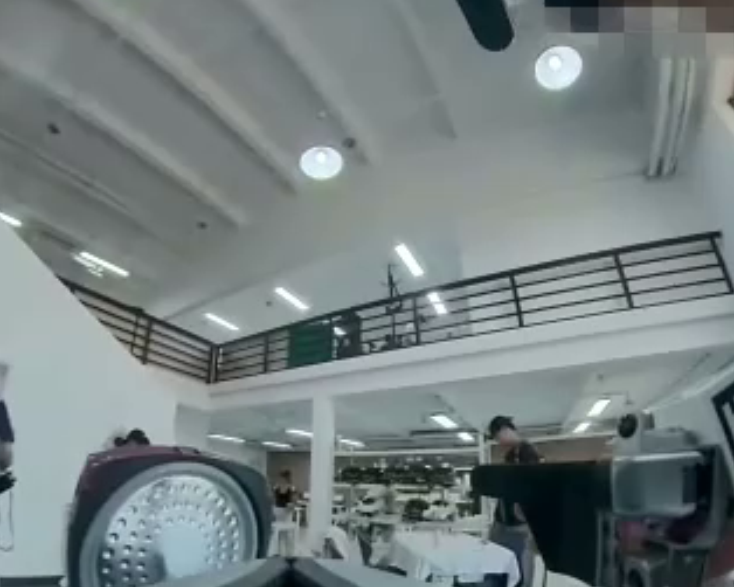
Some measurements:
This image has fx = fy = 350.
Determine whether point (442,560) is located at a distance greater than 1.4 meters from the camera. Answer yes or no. yes
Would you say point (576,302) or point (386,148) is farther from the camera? point (386,148)
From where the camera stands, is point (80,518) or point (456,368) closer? point (80,518)
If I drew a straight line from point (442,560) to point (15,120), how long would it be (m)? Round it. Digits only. 7.7
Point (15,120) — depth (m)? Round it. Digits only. 3.8
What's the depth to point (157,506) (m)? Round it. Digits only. 0.3
